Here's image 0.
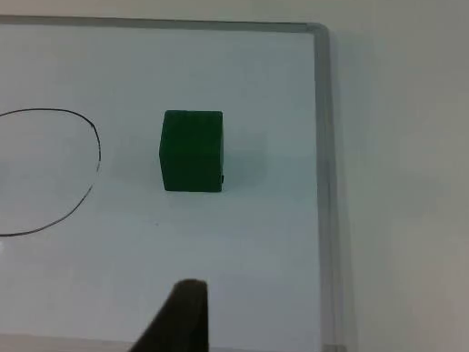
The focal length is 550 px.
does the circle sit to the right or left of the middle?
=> left
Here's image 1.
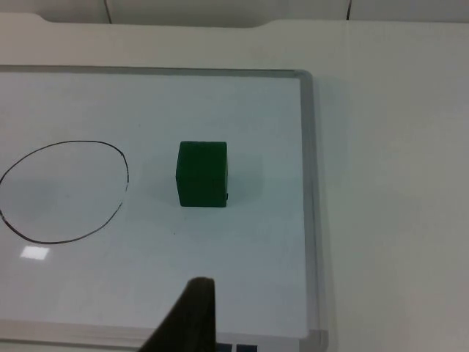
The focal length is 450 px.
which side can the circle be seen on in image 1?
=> left
